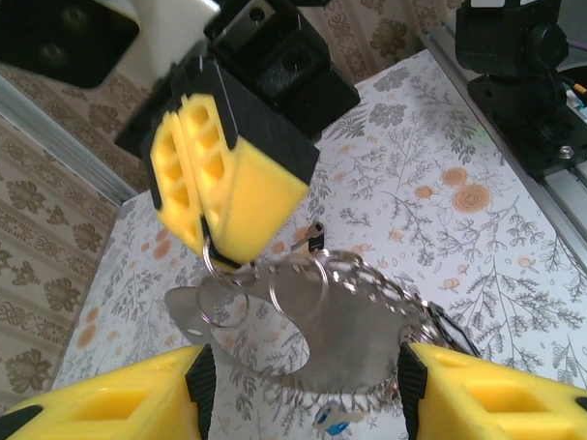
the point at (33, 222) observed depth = 696 mm
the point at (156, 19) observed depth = 153 mm
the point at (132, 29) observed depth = 144 mm
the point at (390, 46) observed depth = 691 mm
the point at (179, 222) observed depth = 137 mm
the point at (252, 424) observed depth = 376 mm
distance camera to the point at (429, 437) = 73 mm
